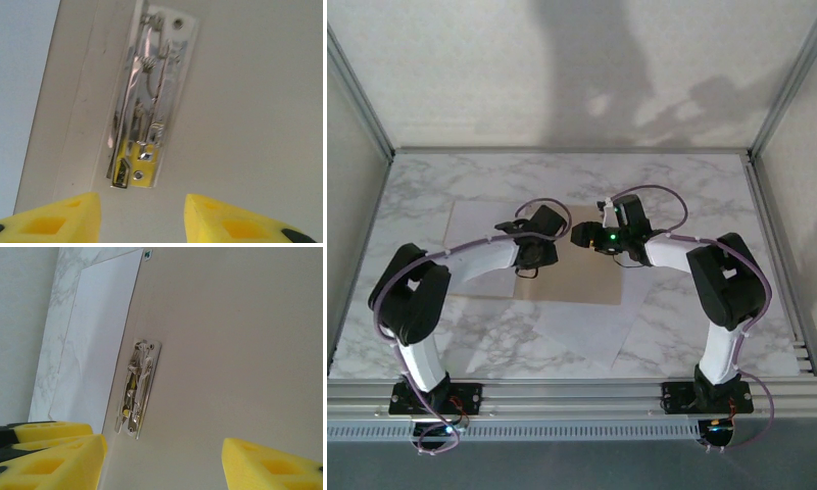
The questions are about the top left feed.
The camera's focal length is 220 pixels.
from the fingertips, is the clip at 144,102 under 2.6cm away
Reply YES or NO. NO.
